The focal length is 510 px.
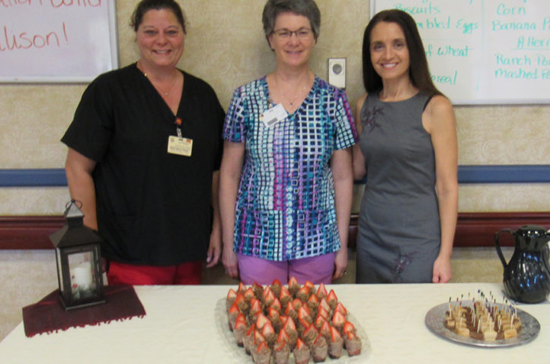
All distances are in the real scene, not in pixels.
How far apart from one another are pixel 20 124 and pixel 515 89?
6.56ft

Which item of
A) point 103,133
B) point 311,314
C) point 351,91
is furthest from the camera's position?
point 351,91

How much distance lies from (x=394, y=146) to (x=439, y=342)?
709mm

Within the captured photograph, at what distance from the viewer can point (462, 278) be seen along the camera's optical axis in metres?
2.19

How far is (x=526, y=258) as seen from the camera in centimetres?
142

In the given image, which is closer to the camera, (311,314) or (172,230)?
(311,314)

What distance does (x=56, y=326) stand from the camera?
1.32 m

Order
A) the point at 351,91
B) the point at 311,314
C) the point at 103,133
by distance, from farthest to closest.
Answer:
the point at 351,91, the point at 103,133, the point at 311,314

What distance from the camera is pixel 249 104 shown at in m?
1.75

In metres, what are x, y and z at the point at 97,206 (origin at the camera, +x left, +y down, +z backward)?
(0.64, 0.09, -1.83)

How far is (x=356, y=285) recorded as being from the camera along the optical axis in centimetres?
158

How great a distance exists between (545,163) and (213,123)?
4.51 feet

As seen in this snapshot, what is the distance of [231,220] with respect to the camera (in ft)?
6.05

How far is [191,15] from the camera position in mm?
1989

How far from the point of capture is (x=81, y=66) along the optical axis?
200cm

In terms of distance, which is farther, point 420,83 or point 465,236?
point 465,236

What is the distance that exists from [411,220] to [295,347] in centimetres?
80

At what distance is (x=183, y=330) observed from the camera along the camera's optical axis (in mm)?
1314

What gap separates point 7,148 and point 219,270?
100 cm

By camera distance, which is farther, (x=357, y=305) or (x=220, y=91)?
(x=220, y=91)

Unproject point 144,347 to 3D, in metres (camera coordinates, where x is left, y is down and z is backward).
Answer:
(0.32, 0.40, -1.23)

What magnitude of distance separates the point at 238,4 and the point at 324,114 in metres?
0.60

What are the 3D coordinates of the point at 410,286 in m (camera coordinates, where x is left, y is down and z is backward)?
(-0.41, 0.32, -1.56)
